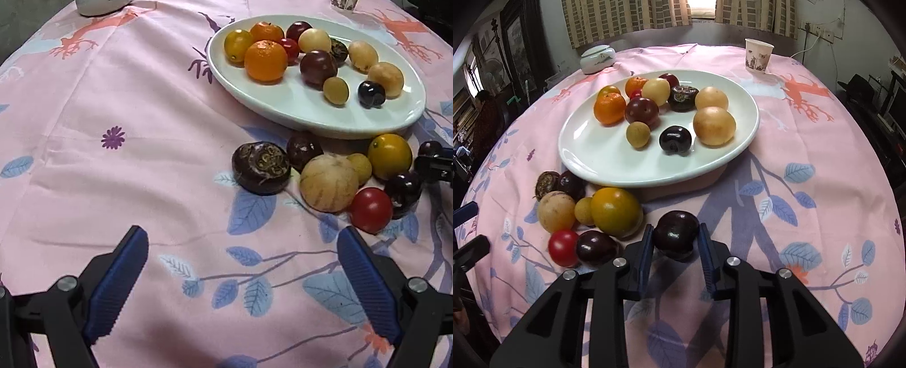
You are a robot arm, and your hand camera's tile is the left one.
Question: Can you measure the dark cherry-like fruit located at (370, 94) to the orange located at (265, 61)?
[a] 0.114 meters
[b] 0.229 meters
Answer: a

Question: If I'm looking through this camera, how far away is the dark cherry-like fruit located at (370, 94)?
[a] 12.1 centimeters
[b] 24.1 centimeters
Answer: b

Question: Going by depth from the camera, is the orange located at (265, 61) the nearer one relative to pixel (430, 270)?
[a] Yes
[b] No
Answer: b

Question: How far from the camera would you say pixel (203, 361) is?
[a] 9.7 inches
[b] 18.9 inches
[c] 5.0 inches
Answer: c

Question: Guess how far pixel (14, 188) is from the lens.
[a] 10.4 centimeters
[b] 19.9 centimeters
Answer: b

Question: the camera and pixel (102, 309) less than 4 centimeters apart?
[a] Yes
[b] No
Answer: b

